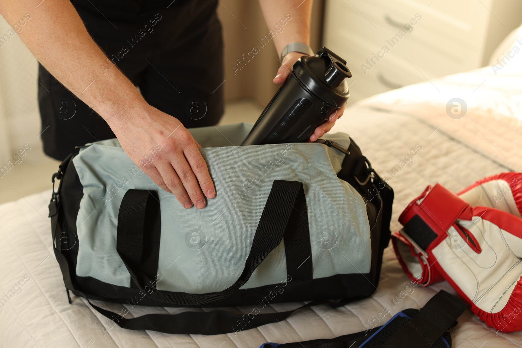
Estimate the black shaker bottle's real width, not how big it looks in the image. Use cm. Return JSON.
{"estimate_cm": 8}
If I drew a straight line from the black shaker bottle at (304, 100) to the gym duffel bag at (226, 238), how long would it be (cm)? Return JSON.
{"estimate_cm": 22}
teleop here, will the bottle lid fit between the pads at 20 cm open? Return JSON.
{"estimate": true}
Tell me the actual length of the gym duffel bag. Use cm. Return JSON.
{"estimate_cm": 48}
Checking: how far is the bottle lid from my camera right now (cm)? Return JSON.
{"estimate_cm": 85}
